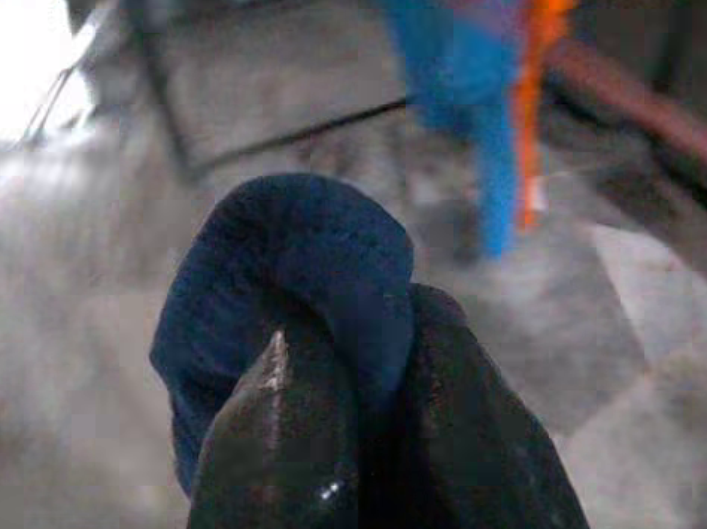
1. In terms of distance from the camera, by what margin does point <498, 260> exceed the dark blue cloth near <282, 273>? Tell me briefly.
986 mm farther.
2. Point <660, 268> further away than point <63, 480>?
Yes
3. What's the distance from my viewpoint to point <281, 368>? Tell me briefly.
Around 64 mm.
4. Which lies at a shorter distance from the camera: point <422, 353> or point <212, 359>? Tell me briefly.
Point <422, 353> is closest.
